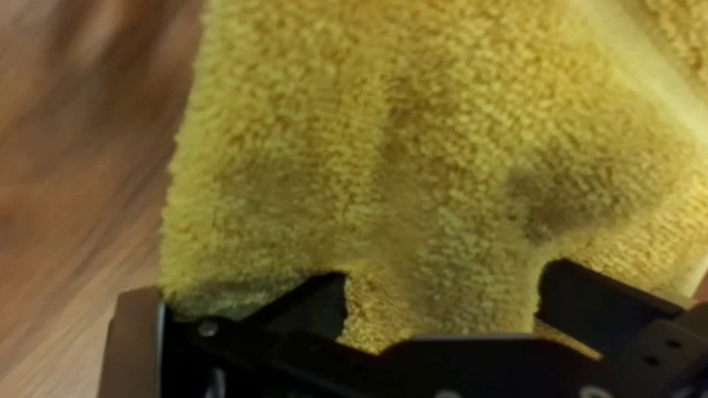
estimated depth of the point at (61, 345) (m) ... 0.14
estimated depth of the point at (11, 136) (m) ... 0.10
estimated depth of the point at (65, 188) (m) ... 0.11
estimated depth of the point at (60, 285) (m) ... 0.13
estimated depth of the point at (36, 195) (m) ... 0.11
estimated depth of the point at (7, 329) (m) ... 0.13
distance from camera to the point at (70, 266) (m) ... 0.13
